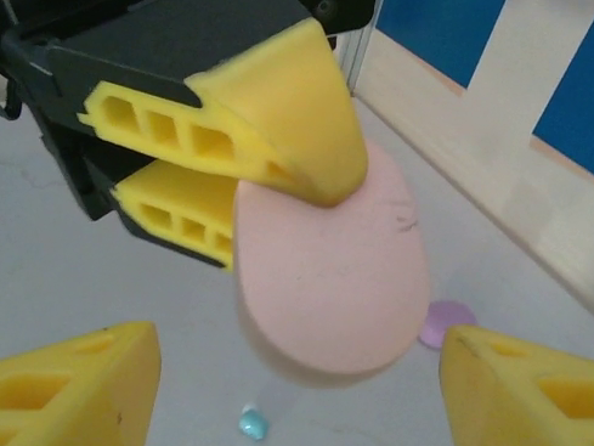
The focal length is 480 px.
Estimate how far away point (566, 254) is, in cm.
58.0
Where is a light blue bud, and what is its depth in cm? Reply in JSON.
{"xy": [254, 423], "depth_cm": 34.6}
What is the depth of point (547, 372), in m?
0.07
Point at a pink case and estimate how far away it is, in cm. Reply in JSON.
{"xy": [333, 272], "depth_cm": 9.1}
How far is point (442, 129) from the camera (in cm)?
74.5
